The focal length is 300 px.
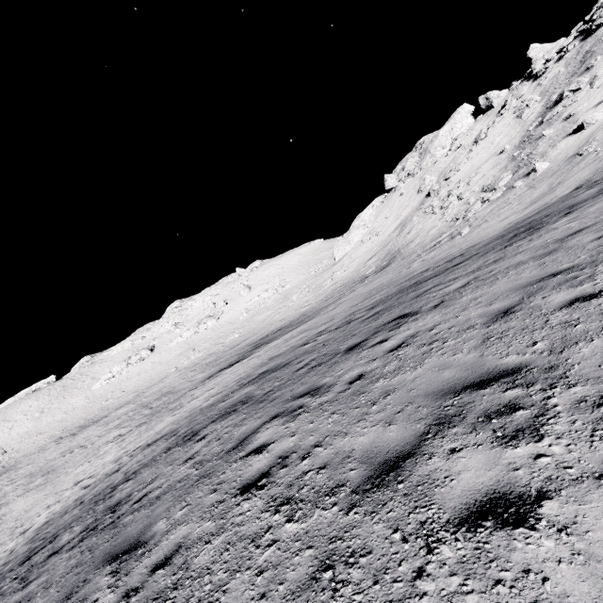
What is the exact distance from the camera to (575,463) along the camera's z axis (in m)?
2.25

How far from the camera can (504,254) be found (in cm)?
1080

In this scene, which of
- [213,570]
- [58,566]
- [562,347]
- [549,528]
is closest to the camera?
[549,528]

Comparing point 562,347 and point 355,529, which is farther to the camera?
point 562,347

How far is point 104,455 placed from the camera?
23438 millimetres

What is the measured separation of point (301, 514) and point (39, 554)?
9569 mm

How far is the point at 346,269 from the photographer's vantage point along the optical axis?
49.6 metres

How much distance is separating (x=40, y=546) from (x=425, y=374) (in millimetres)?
12388

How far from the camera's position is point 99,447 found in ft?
92.9

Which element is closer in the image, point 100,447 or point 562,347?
point 562,347

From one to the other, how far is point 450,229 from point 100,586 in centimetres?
3146

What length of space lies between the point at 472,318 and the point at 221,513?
566 cm

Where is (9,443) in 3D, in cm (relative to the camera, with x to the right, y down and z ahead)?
(-4745, 2307, 4906)

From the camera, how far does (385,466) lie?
3.24 metres

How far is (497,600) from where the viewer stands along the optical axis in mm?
1723

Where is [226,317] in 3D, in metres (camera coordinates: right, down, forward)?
(-15.99, 3.52, 64.38)

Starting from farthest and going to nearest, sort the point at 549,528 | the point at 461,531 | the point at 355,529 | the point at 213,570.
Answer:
the point at 213,570 → the point at 355,529 → the point at 461,531 → the point at 549,528

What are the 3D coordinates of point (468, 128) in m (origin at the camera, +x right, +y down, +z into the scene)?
(25.91, -26.79, 46.72)

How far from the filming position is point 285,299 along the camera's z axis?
57.1 m

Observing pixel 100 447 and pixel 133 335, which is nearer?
pixel 100 447

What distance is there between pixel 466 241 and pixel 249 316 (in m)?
44.9

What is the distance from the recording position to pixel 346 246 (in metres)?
58.9

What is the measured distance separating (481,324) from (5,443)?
7177 centimetres
